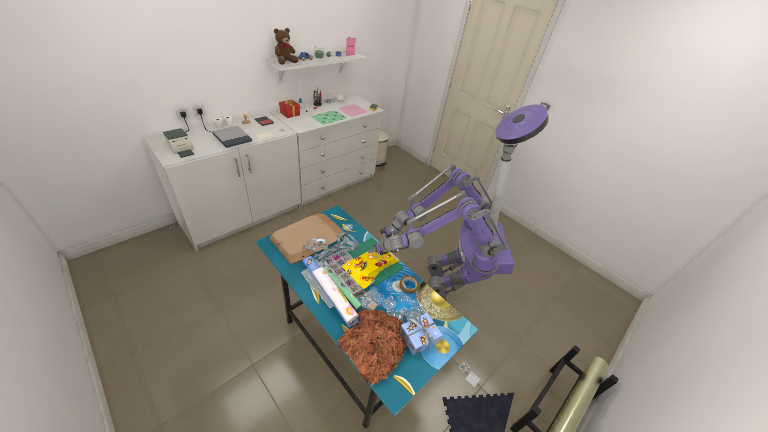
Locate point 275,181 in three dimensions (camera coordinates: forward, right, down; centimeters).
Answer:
(285.0, -95.9, -30.5)

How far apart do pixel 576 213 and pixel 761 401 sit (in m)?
2.340

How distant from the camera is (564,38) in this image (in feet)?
8.495

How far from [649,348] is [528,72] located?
2309 mm

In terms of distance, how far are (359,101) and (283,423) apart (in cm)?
286.4

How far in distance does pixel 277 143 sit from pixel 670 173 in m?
3.046

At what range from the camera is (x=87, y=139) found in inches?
85.85

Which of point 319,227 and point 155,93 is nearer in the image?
point 319,227

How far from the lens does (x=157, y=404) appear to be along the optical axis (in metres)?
1.865

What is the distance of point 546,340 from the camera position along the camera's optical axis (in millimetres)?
2485

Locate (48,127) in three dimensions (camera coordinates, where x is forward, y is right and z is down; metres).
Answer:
(2.017, -2.098, -0.553)

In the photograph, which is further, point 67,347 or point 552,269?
point 552,269

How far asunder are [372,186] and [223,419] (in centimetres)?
252.1

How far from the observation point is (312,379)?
2.069 m

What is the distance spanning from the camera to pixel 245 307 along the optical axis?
2.388 m

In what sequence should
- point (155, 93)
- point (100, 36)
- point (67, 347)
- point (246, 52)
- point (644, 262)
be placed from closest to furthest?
point (67, 347) → point (100, 36) → point (155, 93) → point (246, 52) → point (644, 262)

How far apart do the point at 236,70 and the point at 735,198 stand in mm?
3759

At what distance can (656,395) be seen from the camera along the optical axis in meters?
1.460

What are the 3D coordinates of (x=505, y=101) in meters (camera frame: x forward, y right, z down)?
(3.153, 1.188, -1.120)

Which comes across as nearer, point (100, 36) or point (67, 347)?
point (67, 347)

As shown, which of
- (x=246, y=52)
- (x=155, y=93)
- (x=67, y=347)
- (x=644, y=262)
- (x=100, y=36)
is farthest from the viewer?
(x=644, y=262)

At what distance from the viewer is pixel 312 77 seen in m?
3.073

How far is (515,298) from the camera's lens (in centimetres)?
275.2
